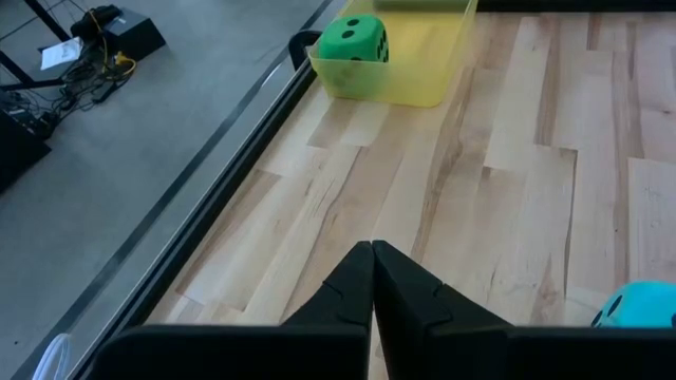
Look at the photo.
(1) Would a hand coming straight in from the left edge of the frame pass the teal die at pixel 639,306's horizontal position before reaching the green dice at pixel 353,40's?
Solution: no
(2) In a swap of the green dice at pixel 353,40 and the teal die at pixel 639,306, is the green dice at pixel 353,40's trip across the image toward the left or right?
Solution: right
